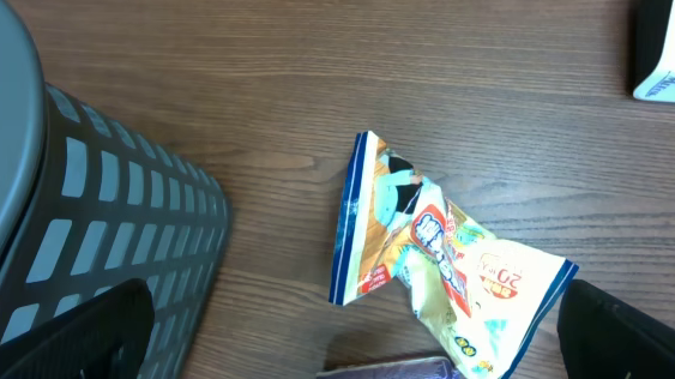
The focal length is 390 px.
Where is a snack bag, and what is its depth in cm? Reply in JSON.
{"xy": [487, 283], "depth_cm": 31.5}
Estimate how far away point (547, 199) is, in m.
0.359
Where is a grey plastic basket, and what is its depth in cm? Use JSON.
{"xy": [96, 211], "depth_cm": 18.4}
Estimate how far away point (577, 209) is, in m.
0.353
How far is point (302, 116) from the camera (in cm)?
40.9
